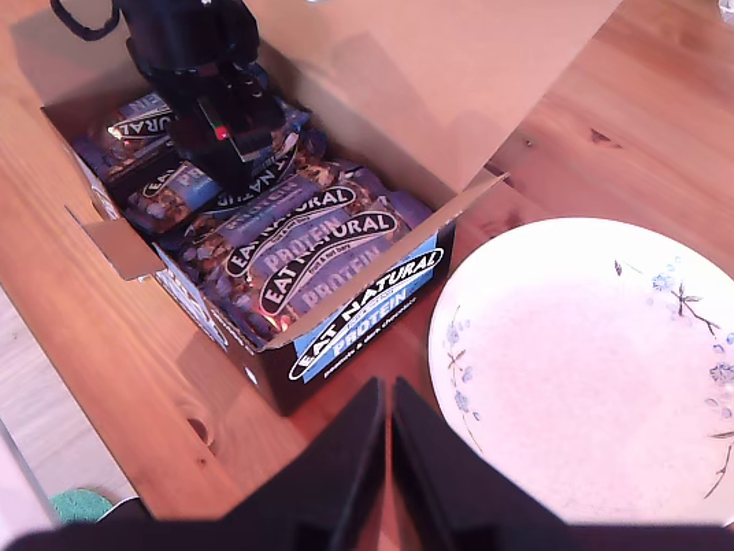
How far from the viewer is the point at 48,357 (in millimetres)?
393

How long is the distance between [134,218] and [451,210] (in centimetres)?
20.2

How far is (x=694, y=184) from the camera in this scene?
45.5cm

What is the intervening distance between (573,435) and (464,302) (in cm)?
9.6

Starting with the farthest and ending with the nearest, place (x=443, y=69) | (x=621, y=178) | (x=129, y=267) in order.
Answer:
1. (x=621, y=178)
2. (x=443, y=69)
3. (x=129, y=267)

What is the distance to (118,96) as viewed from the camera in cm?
41.6

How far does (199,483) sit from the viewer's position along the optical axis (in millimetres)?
347

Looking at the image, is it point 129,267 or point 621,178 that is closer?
point 129,267

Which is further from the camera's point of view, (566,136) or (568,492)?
(566,136)

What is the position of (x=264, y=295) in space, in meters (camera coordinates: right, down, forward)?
(-0.055, 0.011, 0.332)

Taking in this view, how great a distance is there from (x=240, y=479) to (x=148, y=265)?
128mm

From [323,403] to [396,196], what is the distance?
0.133 m

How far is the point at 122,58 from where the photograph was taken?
1.323ft

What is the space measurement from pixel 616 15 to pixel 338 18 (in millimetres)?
309

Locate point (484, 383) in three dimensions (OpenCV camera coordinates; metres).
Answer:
(0.069, 0.063, 0.362)

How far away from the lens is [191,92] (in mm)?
324

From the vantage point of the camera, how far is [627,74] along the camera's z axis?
0.523 meters

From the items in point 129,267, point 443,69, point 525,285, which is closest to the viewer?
point 129,267

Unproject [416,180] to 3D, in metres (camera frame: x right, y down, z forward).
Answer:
(0.030, -0.058, 0.374)

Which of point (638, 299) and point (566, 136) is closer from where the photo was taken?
point (638, 299)

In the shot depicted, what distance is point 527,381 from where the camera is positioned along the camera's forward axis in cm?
36.4

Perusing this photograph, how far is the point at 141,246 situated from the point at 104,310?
0.083 meters

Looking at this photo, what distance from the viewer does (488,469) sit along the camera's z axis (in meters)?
0.091
